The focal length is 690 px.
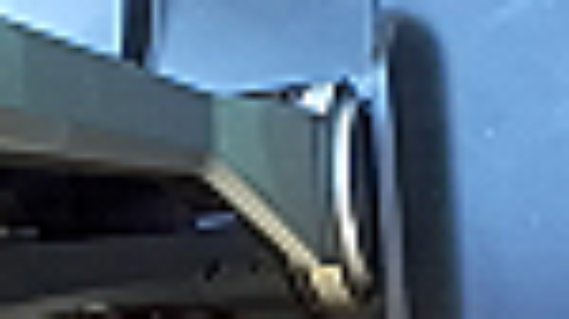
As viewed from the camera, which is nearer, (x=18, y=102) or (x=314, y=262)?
(x=18, y=102)

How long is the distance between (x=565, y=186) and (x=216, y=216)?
195 millimetres

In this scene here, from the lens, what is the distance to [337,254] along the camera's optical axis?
328 millimetres

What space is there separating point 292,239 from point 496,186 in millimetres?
137

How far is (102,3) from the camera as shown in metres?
0.52

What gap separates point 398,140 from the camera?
39.5 centimetres

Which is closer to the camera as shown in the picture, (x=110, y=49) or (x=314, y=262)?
(x=314, y=262)

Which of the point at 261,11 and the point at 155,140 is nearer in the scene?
the point at 155,140

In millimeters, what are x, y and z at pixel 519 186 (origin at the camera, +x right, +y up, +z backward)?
(128, -15, -370)

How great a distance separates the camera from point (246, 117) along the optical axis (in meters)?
0.28

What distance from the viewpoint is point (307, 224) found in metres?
0.31

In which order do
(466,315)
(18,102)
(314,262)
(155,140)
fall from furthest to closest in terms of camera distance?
1. (466,315)
2. (314,262)
3. (155,140)
4. (18,102)

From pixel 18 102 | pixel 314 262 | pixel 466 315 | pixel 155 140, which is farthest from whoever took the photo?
pixel 466 315

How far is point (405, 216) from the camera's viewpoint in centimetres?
38.5

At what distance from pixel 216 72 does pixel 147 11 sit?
8.3cm

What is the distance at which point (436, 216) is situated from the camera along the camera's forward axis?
0.38 m

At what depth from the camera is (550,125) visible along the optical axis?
0.37m

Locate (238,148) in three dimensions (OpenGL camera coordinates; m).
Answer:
(-0.018, 0.004, -0.275)

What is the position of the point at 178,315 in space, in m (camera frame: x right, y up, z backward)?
(-0.069, -0.102, -0.443)

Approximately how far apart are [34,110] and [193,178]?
105mm

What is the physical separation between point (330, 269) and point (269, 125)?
81 millimetres

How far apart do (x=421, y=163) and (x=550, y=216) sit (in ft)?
0.24

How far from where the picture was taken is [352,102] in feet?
1.13
